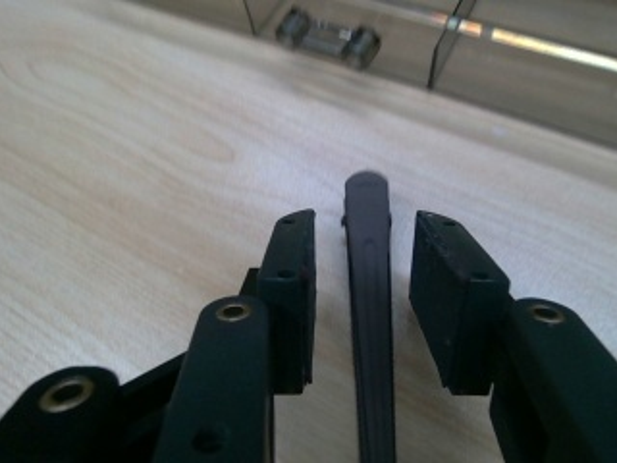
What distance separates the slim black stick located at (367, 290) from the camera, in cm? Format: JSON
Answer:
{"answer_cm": 10.7}
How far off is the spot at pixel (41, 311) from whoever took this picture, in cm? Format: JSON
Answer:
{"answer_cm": 12.6}
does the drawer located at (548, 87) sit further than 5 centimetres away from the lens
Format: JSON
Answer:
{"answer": true}
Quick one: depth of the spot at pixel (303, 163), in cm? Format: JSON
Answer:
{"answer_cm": 13.7}
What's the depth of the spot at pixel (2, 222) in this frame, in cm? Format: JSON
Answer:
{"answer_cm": 14.2}
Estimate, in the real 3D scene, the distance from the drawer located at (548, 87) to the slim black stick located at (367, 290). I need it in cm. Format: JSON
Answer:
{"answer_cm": 8.0}
